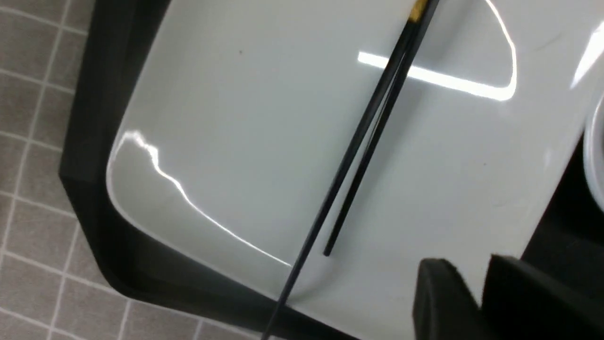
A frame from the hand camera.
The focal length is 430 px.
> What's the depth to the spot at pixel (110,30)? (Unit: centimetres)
The depth is 25.2 centimetres.
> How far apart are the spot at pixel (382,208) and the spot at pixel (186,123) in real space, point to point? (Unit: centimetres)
Approximately 13.2 centimetres.
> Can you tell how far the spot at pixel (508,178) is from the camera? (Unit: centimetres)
Its depth is about 24.8 centimetres.
